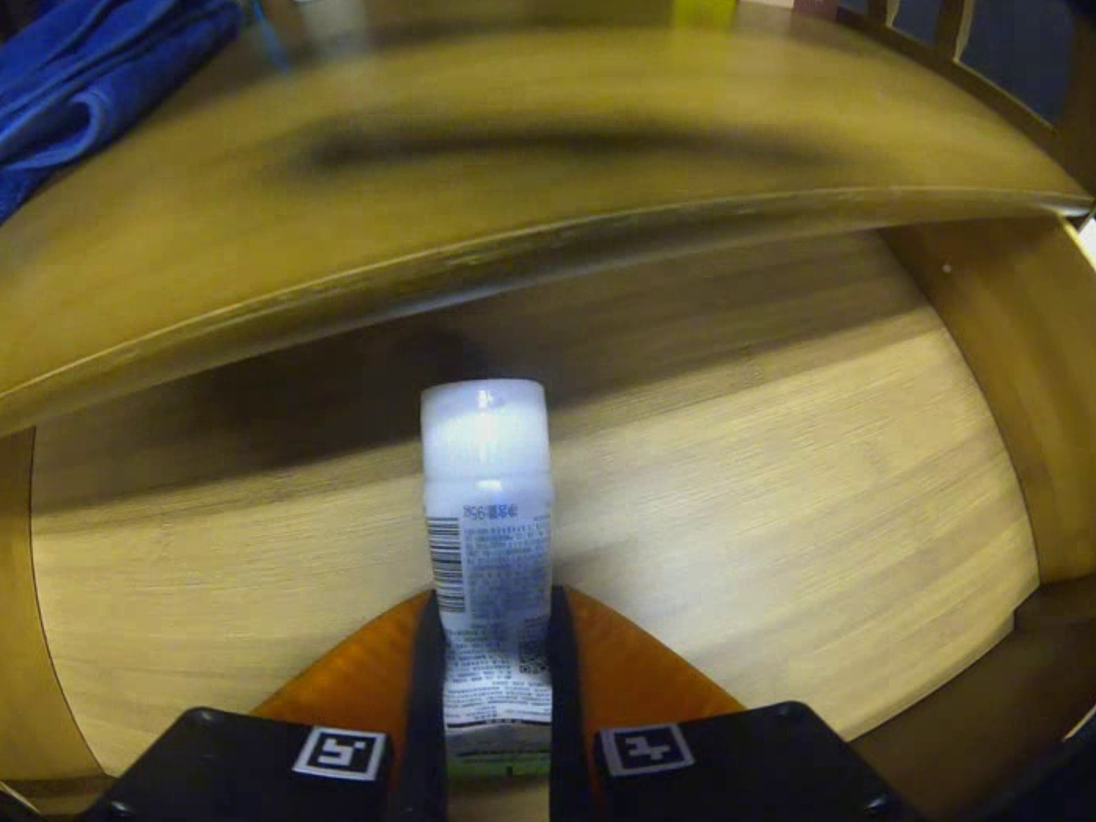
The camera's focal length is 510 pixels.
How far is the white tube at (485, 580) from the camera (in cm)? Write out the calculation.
Actual size ≈ 2.7 cm
Opposite edges: (435, 582), (553, 578)
Size in pixels = √((553 − 435)² + (582 − 578)²) = 118 px
Depth = focal length × actual size / size in pixels = 510 × 2.7 / 118 = 11.7 cm
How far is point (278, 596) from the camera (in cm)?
13.8
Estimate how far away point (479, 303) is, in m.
0.172
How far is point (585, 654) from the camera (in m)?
0.092
